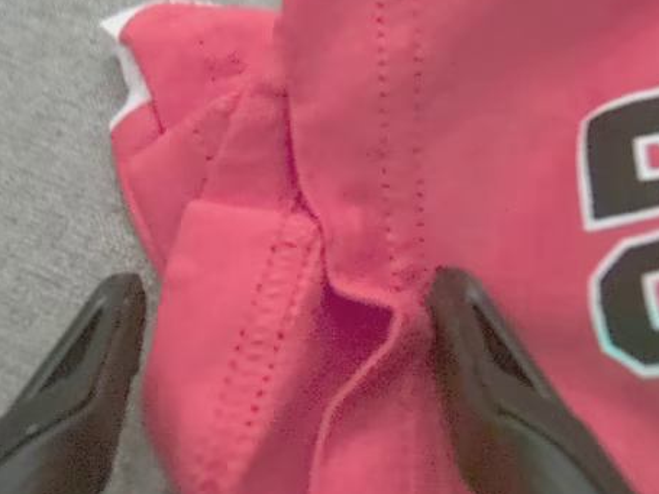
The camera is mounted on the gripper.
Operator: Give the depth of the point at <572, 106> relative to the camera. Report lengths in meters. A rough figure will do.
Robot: Approximately 0.10 meters.
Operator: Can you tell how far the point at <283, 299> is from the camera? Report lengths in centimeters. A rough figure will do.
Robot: Looks like 9 centimeters.
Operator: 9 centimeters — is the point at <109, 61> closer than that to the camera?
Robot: no
